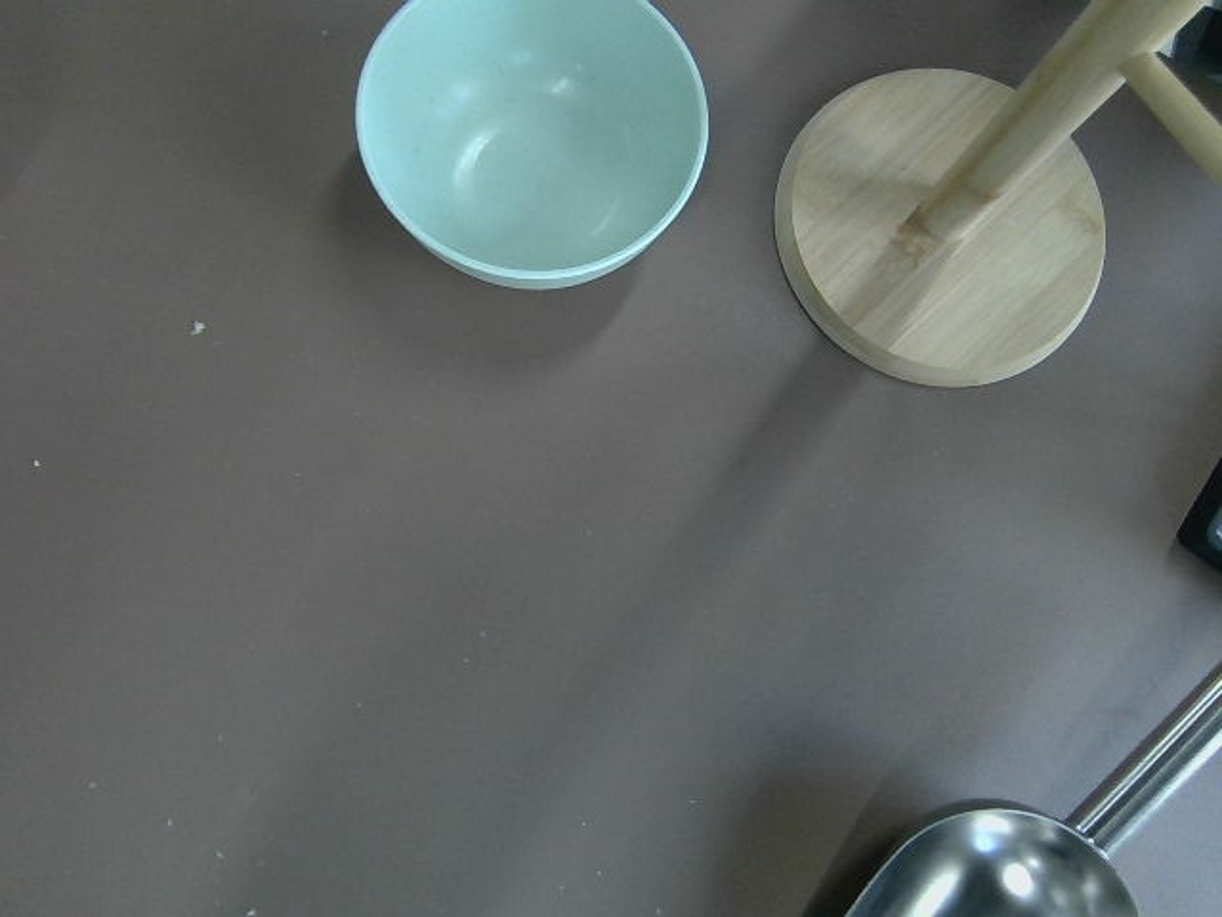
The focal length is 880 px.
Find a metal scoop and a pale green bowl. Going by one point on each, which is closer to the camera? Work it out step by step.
Metal scoop: pixel (993, 872), depth ≈ 32.8 cm
Pale green bowl: pixel (533, 136), depth ≈ 38.7 cm
Compare the depths: 32.8 < 38.7
Closer to the camera: metal scoop
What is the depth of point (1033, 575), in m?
0.37
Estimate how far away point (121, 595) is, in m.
0.34
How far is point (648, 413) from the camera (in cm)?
37.5
